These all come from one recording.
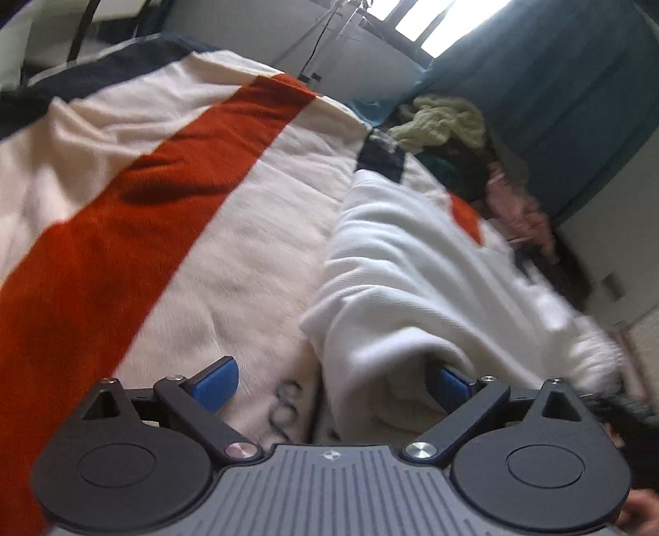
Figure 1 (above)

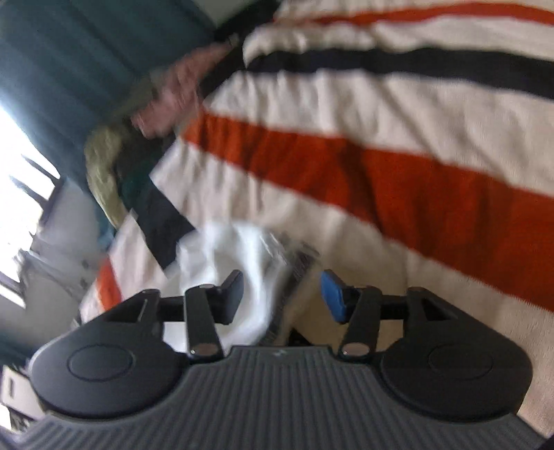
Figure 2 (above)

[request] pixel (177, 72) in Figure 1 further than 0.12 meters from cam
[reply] yes
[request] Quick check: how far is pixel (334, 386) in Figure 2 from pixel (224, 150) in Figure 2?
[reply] approx. 0.478 meters
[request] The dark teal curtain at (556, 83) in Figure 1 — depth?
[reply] approx. 1.092 meters
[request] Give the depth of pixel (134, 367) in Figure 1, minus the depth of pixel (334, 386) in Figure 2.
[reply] 0.092 meters
